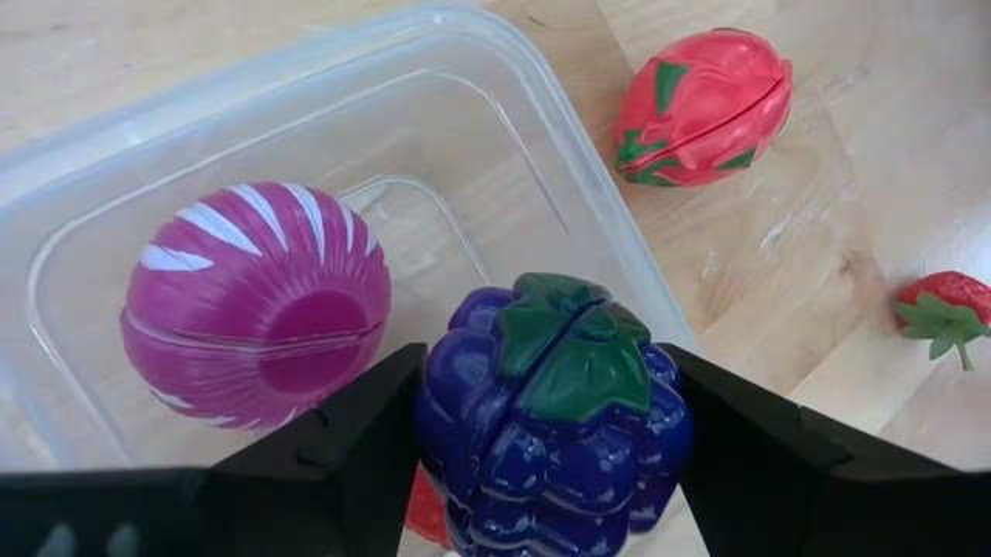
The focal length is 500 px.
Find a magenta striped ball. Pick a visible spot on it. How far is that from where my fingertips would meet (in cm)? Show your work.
Where the fingertips would meet: at (545, 371), depth ≈ 11.0 cm
Magenta striped ball: at (256, 324), depth ≈ 9.5 cm
Forward = object depth − fingertip depth = 9.5 − 11.0 = -1.5 cm
Right of the fingertips ≈ -5.6 cm
Down from the fingertips ≈ -1.1 cm
Straight-line distance = √(forward² + right² + down²) = √((-1.5)² + (-5.6)² + (-1.1)²) = 5.9 cm
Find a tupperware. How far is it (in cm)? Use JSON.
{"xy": [511, 141], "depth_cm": 16.8}
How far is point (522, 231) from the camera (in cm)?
16.8
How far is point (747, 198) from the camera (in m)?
0.205
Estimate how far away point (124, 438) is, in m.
0.125
